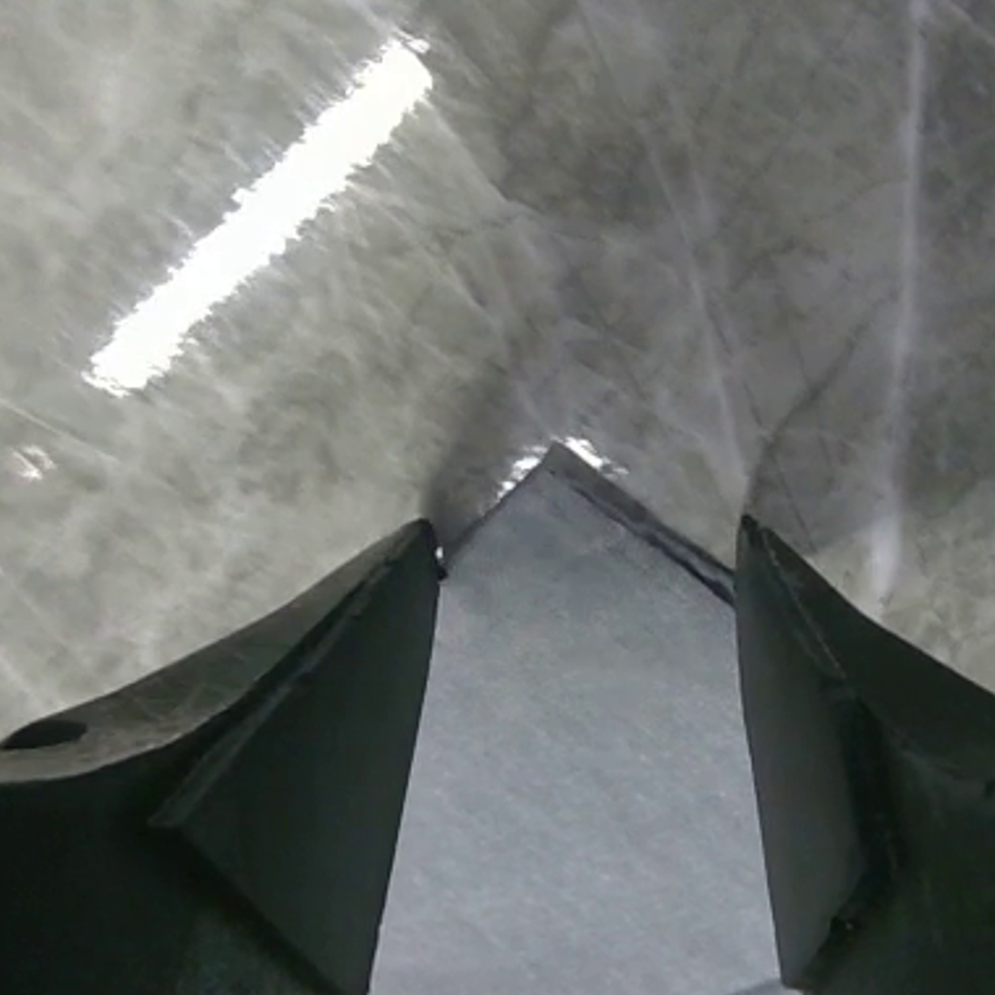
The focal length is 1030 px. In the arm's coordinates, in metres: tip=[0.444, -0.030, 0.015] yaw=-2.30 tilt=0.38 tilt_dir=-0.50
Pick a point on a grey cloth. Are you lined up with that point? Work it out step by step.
Grey cloth: at (577, 902)
Going straight down, the gripper lands at: (583, 541)
Offset right in the picture ~ -0.003 m
Offset up in the picture ~ -0.085 m
Picture right, in the arm's axes = (cos(yaw), sin(yaw)) = (cos(-2.30), sin(-2.30)) = (-0.666, -0.746)
Picture up, in the arm's axes = (-sin(yaw), cos(yaw)) = (0.746, -0.666)
Move = offset right * picture right + offset up * picture up = -0.003 * (-0.666, -0.746) + (-0.085) * (0.746, -0.666) = (-0.061, 0.059) m
Target = tip + move = (0.444, -0.030) + (-0.061, 0.059) = (0.383, 0.029) m
Distance to move = sqrt((-0.061)**2 + 0.059**2) = 0.085 m
Lined up (within 0.02 m)? 0.085 >= 0.02, so no
